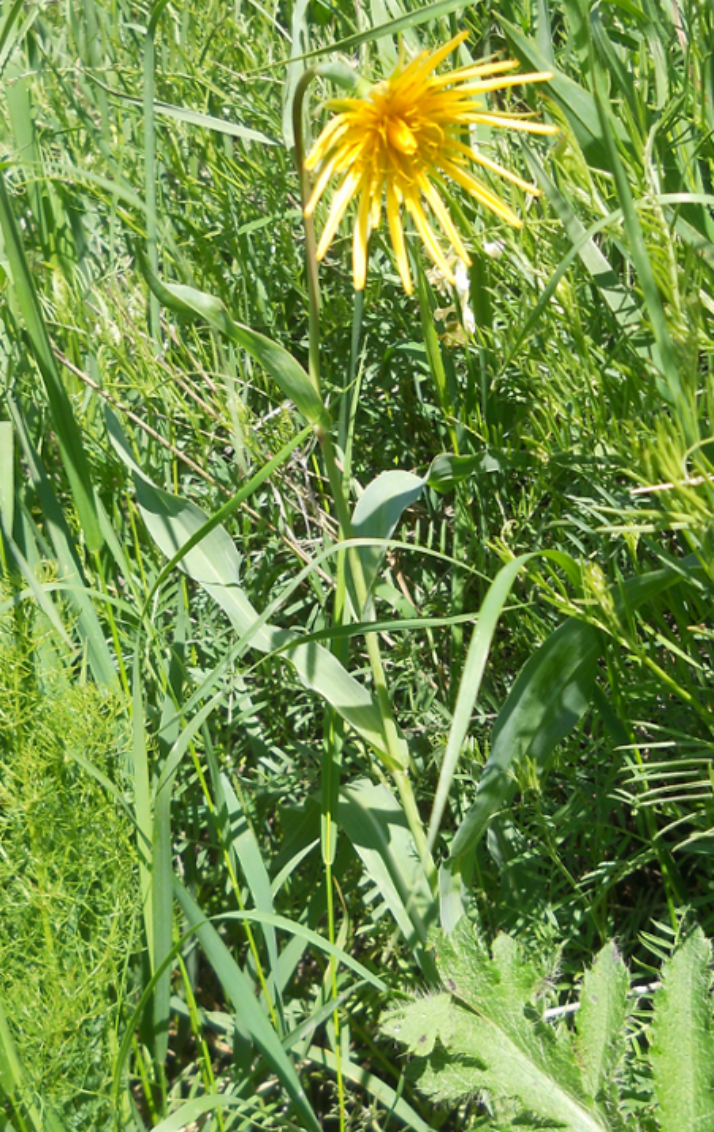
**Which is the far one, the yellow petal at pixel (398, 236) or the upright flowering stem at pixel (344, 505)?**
upright flowering stem

